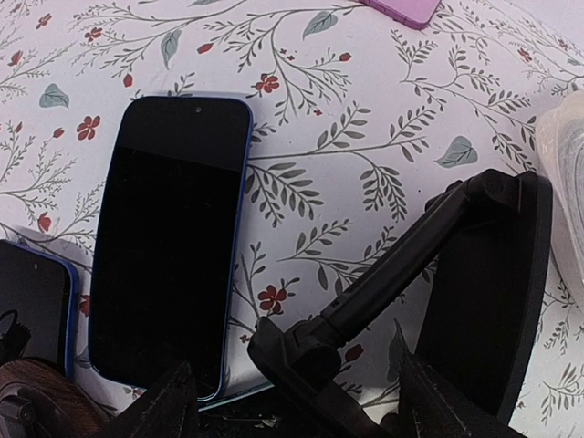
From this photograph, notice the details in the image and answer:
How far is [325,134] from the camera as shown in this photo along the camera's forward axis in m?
0.157

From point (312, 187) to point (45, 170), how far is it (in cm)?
15.7

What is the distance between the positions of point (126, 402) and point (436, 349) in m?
0.153

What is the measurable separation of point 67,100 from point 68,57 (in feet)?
0.130

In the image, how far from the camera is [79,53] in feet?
0.518

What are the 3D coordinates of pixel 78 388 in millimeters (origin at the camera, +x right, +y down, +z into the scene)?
(-114, 91, 119)

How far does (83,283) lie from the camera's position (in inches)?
5.24

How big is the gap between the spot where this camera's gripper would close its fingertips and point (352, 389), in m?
0.058

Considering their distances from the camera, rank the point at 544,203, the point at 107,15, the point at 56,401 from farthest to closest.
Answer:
1. the point at 107,15
2. the point at 56,401
3. the point at 544,203

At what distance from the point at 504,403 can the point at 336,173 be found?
12.4 cm

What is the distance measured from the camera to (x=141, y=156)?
138mm

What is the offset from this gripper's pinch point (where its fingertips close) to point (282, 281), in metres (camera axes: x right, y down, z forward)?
(-0.006, -0.022, 0.048)

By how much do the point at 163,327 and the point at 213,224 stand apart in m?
0.052

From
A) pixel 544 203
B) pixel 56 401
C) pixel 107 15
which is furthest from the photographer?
pixel 107 15

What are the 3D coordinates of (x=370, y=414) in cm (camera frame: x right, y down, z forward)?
(3.8, 10.0, 13.1)

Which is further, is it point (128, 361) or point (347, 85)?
point (347, 85)

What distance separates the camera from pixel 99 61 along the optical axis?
0.157m

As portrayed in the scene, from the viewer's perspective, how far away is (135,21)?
0.540 feet

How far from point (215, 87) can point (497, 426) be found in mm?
184

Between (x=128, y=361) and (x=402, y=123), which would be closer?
(x=128, y=361)

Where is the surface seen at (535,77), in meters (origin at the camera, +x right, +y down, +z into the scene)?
(0.198, -0.115, 0.183)

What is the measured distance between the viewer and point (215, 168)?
0.139 metres

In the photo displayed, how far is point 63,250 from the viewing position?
13.5 cm

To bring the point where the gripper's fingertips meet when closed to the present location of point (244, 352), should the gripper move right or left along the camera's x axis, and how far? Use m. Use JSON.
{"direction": "left", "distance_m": 0.024}

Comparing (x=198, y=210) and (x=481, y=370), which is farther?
(x=198, y=210)

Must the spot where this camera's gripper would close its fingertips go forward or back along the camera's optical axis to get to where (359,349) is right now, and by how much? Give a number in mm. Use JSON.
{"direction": "forward", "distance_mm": 44}

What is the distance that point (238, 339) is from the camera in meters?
0.135
